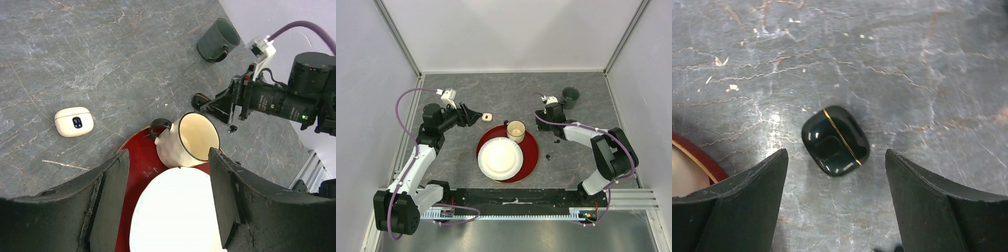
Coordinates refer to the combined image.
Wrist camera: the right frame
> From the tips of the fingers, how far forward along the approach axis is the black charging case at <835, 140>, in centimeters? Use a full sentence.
Depth-wise, along the approach, the black charging case at <835, 140> lies in front of the fingers by 1.0 cm.
